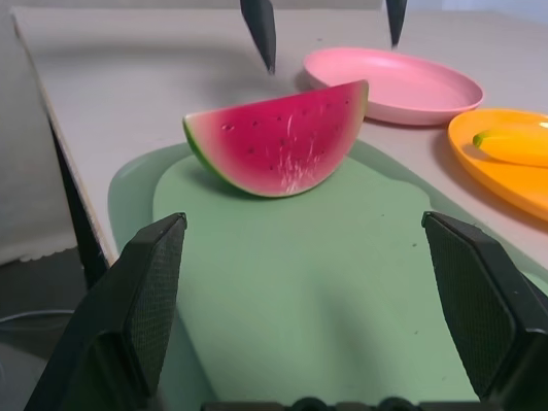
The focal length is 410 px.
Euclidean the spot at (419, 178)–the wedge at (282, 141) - 12.1 centimeters
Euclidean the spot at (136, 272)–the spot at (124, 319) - 1.5 centimeters
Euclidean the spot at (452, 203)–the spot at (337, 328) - 15.0 centimeters
